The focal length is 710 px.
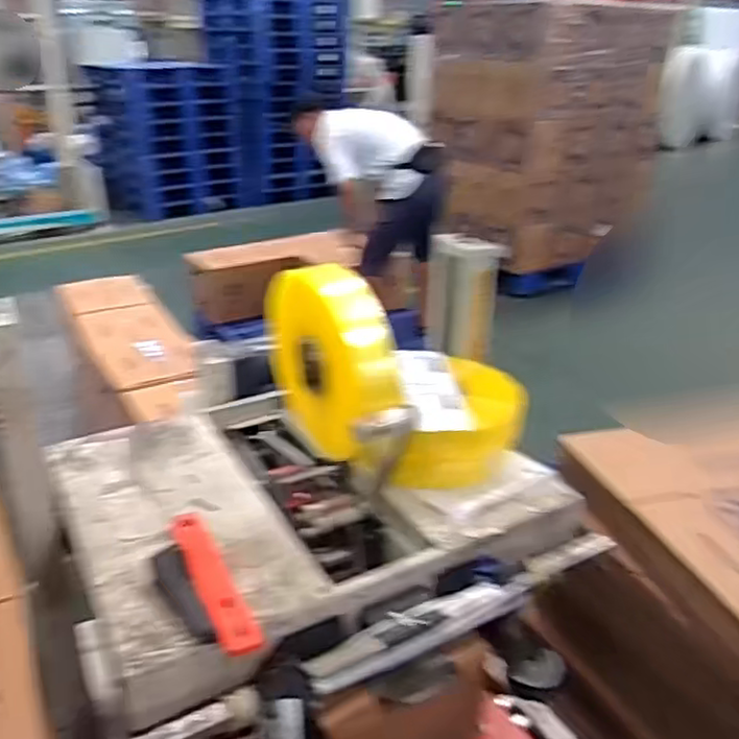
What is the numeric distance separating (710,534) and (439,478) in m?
0.53

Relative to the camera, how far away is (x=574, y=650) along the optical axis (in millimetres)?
1603

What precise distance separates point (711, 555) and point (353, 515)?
0.68 meters

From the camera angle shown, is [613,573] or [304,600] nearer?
[304,600]

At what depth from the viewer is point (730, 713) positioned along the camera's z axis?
4.017 ft

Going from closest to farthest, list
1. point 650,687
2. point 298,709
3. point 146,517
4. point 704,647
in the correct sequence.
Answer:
1. point 298,709
2. point 146,517
3. point 704,647
4. point 650,687

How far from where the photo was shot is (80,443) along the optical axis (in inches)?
47.33

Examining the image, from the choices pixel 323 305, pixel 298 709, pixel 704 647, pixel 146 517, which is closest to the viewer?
pixel 298 709

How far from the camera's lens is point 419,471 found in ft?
4.18

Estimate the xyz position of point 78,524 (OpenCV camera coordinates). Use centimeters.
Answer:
(-41.3, 22.0, 101.3)

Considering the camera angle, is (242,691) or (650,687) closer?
(242,691)

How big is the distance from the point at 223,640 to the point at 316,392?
1.068 feet

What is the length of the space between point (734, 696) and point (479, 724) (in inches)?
18.03

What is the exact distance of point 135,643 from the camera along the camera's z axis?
82.7cm

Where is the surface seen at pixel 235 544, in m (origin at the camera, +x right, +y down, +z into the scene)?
(-0.190, 0.248, 1.010)

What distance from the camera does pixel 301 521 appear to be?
102.5 centimetres

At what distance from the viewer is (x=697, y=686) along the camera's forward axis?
129.9 centimetres

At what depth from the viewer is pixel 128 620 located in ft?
2.75

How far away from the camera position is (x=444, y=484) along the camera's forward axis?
124.8 centimetres

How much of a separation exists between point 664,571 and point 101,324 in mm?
1772

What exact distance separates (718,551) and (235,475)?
88.2cm

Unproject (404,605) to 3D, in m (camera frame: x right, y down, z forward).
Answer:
(0.047, 0.318, 0.958)
